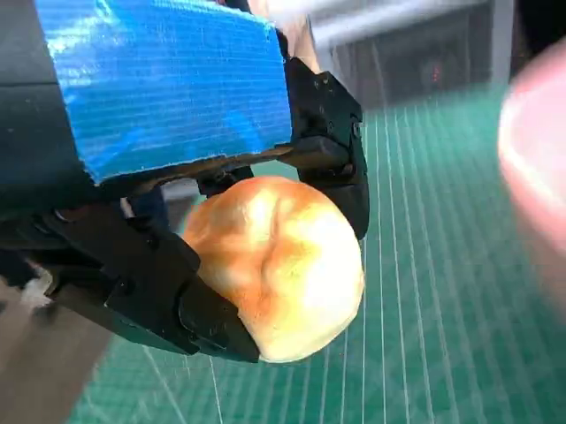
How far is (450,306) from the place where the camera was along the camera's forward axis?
0.177 meters

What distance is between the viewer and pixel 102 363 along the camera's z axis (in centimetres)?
22.8

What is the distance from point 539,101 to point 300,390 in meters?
0.174

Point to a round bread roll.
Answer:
(279,266)

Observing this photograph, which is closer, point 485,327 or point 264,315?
point 264,315

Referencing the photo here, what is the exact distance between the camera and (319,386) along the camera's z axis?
16.9 cm

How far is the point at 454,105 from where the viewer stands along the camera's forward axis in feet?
1.062

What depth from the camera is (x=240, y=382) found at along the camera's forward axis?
7.26 inches

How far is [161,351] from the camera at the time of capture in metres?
0.218

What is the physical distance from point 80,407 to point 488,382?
0.735 ft

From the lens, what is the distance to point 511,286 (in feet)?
0.573

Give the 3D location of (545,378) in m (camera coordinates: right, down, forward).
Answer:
(0.108, 0.067, 0.141)

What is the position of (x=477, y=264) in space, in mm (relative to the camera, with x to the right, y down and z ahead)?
(108, 28, 191)

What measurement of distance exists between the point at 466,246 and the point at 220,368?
15.8 cm

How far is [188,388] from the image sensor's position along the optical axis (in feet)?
0.631

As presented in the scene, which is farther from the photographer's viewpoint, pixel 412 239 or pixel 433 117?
pixel 433 117

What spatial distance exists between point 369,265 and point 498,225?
3.14 inches

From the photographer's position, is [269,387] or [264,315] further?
[269,387]
